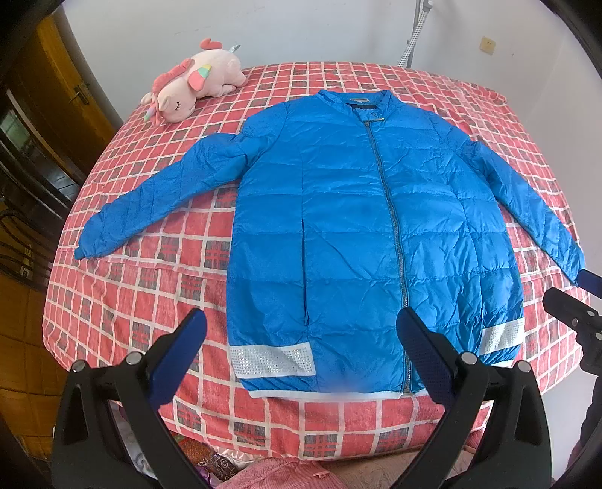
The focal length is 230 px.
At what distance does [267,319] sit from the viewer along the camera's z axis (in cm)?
26.5

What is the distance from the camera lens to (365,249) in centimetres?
28.7

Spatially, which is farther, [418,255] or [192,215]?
[192,215]

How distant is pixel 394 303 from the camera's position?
0.861ft

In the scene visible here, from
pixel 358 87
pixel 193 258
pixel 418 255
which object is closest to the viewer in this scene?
pixel 418 255

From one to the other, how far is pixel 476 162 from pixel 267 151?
0.401 m

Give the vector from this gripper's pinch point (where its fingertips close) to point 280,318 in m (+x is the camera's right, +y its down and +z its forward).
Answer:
(-0.025, 0.049, 0.132)

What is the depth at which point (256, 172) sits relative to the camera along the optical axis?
1.150 ft

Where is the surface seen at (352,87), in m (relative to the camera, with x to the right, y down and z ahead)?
(0.134, -0.427, 0.497)

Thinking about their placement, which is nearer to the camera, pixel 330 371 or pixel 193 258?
pixel 330 371

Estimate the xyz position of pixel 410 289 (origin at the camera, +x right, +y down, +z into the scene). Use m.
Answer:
(0.137, 0.053, 0.269)

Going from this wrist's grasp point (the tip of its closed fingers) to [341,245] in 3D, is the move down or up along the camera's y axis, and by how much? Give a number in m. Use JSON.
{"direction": "up", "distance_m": 0.037}

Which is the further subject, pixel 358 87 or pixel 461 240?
pixel 358 87

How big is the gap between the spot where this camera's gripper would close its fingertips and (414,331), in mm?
64

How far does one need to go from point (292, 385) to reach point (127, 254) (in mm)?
358

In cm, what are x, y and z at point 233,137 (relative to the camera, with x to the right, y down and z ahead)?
(-13.3, -21.0, 39.4)

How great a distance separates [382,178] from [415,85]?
466 millimetres

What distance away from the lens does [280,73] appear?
564 mm

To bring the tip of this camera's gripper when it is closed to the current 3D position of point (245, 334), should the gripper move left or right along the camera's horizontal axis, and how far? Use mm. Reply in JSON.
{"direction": "left", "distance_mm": 65}

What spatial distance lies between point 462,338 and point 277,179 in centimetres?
35.5

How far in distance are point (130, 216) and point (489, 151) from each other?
2.419 ft

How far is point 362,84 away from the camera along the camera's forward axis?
19.79 inches

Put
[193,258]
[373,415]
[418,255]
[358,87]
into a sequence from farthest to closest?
[358,87], [193,258], [418,255], [373,415]

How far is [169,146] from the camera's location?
45.2 cm

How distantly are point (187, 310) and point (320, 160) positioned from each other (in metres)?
0.312

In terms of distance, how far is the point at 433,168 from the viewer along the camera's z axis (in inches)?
13.63

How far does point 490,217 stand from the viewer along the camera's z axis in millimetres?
296
